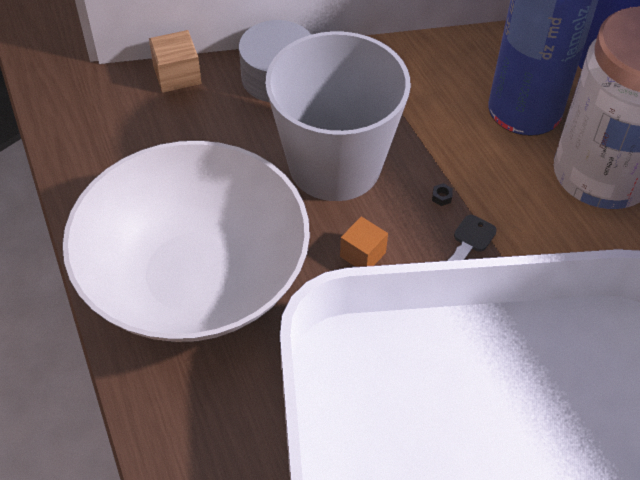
The bowl located at (186, 240) is how far from the camera? -> Around 62.1 cm.
The nut located at (443, 190) is how far from the camera? -> Around 64.9 cm.
The point at (392, 441) is how far from the camera? -> Around 54.1 cm.
The block located at (175, 61) is how far from the camera? -> Around 68.3 cm.
